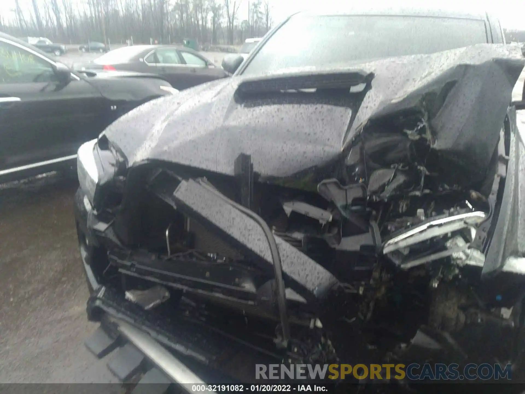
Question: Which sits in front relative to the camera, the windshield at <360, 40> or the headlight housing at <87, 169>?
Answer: The headlight housing is closest.

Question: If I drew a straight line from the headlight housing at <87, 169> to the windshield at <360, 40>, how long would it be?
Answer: Around 1503mm, point to point.

